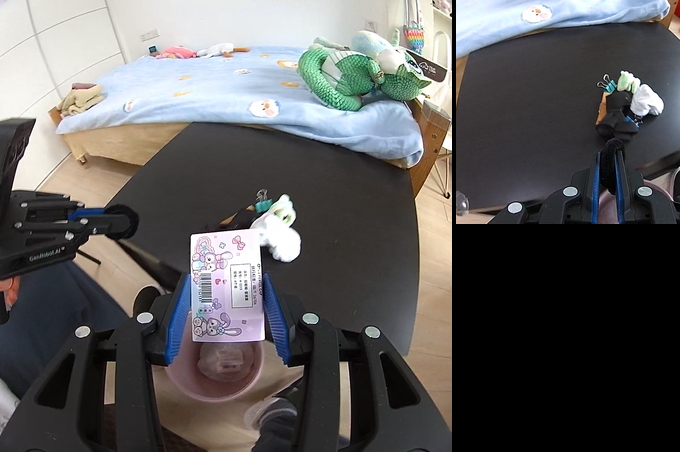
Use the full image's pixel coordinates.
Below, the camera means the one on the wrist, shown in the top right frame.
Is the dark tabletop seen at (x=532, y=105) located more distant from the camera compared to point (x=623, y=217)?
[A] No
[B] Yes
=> B
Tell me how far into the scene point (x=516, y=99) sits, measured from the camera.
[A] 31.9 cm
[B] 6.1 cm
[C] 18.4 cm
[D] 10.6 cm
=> A
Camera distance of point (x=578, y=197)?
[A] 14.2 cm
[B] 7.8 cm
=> B
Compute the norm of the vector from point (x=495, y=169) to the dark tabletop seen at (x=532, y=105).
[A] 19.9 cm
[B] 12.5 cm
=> B
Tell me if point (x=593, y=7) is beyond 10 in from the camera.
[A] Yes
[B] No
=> A
